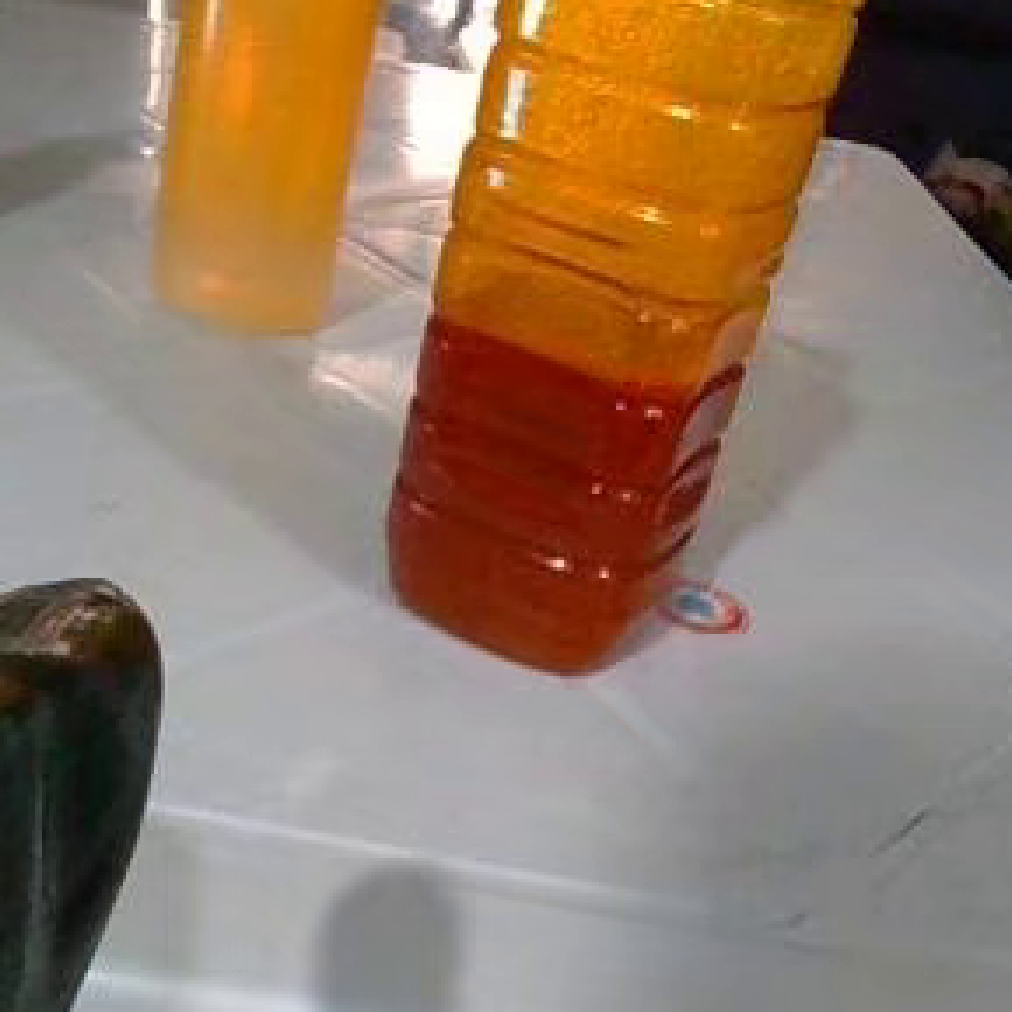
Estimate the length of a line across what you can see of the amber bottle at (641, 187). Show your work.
True span ≈ 6.0 cm
Endpoints: (462, 147), (793, 221)
Span in the image = √((793 − 462)² + (221 − 147)²) = 339 px
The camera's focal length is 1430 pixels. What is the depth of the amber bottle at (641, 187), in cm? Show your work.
Depth = focal length × true span ÷ span in the image = 1430 × 6.0 ÷ 339 = 25.3 cm
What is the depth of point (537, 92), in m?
0.239
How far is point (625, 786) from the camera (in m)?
0.248
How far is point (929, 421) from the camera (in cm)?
46.1
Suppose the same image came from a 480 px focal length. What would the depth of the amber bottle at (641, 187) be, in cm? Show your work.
Depth = focal length × true span ÷ span in the image = 480 × 6.0 ÷ 339 = 8.5 cm
